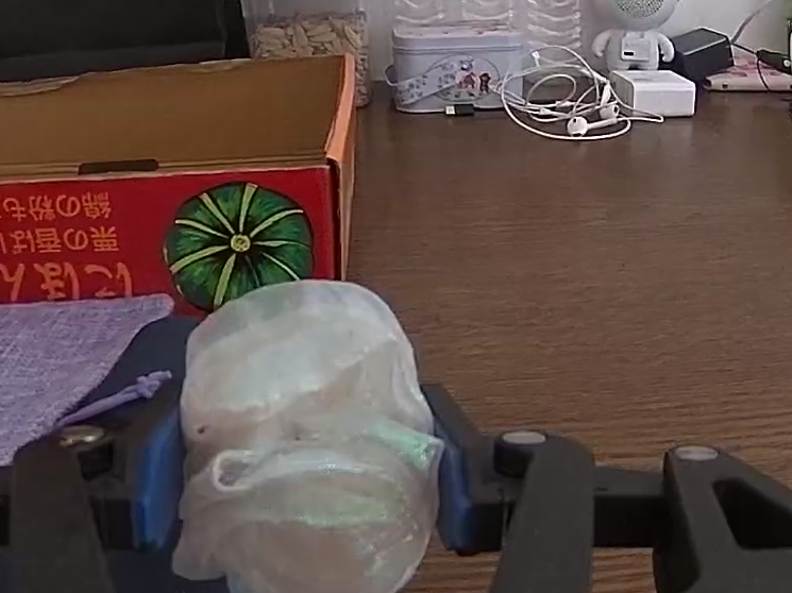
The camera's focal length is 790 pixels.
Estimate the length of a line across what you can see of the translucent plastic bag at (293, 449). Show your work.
Physical span ≈ 3.6 cm
Edge pixels: (187, 444), (438, 456)
Apparent span = √((438 − 187)² + (456 − 444)²) = 251 px
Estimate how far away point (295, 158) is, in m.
0.525
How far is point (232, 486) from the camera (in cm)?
10.4
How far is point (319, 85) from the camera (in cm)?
50.5
